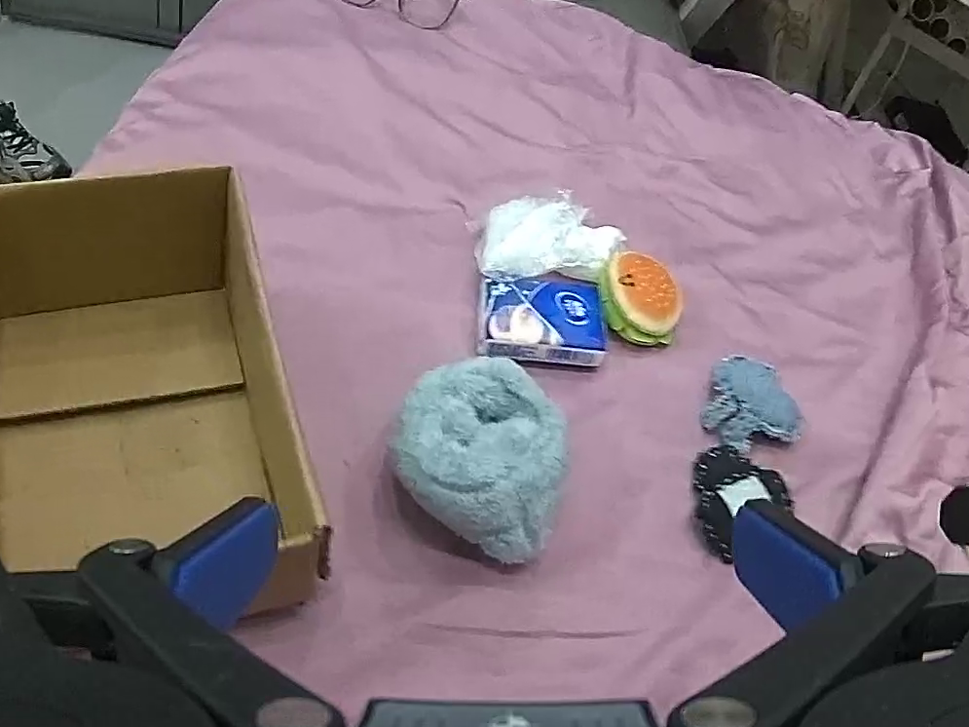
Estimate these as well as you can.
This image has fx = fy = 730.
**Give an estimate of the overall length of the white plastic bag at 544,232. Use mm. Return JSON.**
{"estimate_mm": 99}

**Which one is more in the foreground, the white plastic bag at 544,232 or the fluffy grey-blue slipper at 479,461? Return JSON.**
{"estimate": "fluffy grey-blue slipper"}

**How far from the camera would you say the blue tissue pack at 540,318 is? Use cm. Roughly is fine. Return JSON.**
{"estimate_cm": 43}

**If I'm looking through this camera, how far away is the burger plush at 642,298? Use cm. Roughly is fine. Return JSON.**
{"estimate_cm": 44}

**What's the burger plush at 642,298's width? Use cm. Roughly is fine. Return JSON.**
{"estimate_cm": 5}

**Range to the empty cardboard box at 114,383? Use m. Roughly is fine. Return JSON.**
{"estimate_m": 0.34}

